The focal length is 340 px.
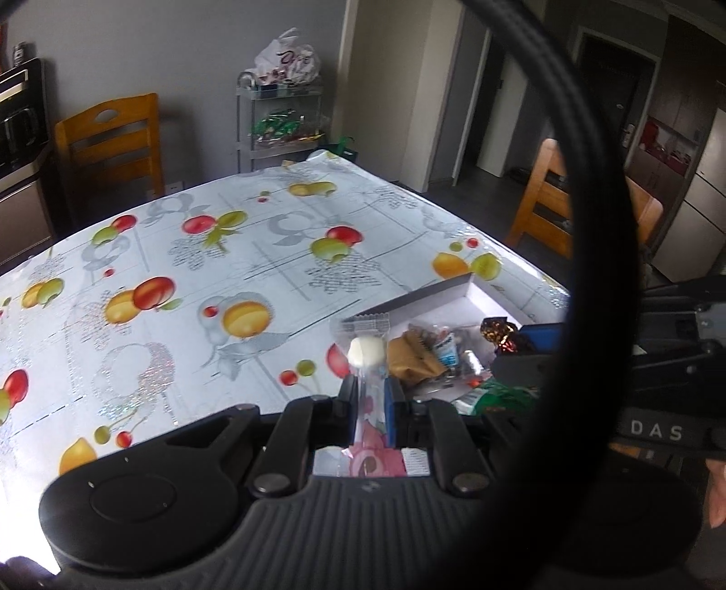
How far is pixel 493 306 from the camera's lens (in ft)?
1.268

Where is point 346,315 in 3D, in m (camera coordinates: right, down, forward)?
(-0.024, 0.013, 0.373)

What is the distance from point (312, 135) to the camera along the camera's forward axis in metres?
1.355

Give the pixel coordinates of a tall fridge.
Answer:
(699, 194)

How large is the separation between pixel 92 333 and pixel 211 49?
1.269 meters

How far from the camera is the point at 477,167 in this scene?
125.25 inches

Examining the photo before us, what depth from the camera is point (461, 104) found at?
2126 mm

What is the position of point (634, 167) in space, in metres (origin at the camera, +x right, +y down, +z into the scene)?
(2.752, -1.407, 2.453)

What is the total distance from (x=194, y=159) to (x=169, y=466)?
1517mm

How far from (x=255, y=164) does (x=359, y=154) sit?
97.3 centimetres

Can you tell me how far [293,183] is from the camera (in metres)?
0.605

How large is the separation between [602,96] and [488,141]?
1.591 m

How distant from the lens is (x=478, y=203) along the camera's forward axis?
2496mm

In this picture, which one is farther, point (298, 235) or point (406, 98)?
point (406, 98)

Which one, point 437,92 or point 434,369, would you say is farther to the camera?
point 437,92

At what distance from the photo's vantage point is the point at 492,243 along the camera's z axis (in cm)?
46.4

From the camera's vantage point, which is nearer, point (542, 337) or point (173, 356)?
point (542, 337)

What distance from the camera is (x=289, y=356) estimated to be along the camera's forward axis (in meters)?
0.323
